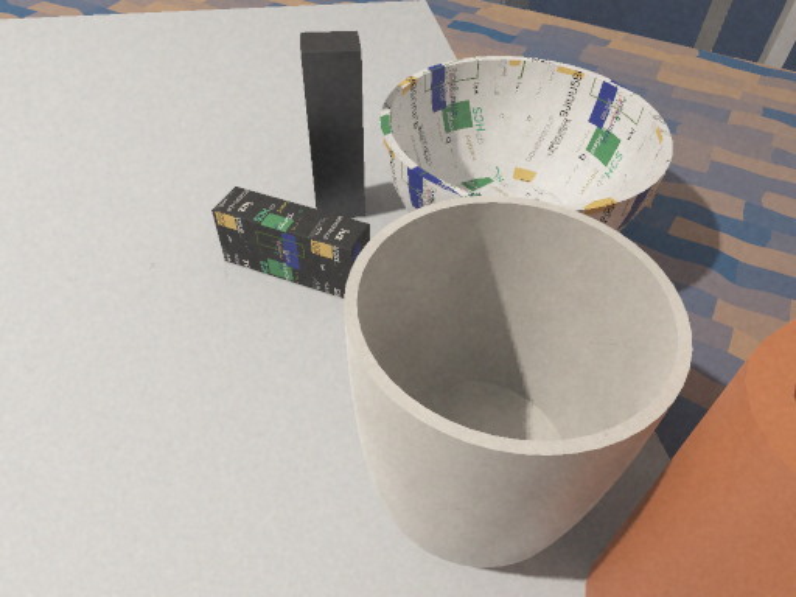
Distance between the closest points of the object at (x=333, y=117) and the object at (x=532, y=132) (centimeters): 0.9 cm
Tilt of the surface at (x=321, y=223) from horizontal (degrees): 0°
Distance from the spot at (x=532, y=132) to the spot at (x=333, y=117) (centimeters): 12.6 cm
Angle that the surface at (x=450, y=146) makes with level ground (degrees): 60°
